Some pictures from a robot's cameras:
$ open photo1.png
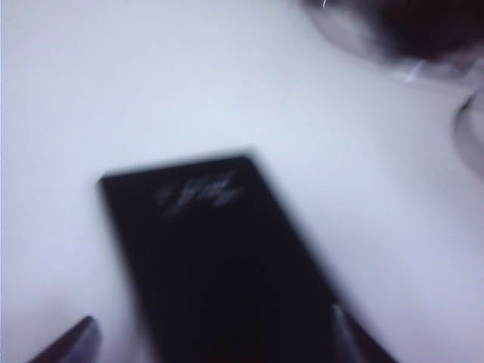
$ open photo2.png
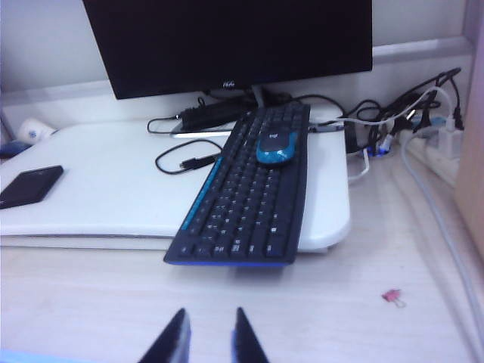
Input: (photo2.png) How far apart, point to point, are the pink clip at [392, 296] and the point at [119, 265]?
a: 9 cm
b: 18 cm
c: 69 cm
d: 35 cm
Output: d
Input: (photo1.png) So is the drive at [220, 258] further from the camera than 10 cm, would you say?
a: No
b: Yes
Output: b
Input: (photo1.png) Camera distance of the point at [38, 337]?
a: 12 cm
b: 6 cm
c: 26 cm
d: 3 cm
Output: a
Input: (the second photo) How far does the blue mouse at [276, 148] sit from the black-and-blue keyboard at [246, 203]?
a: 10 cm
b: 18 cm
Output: a
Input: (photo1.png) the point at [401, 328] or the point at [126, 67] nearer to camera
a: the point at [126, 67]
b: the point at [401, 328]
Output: b
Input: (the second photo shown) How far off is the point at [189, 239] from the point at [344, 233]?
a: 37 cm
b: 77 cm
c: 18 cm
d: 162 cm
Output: c
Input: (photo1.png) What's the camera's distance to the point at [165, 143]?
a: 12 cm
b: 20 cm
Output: b
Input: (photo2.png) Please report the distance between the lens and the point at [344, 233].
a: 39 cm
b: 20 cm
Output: a
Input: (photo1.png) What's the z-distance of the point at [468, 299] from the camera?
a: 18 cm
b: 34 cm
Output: a
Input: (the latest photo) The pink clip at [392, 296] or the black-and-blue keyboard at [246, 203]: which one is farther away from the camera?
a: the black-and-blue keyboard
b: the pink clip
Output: a
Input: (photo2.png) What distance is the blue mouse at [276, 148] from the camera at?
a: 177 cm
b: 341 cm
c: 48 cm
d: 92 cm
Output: c
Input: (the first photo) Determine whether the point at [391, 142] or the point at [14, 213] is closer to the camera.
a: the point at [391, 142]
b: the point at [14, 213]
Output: b
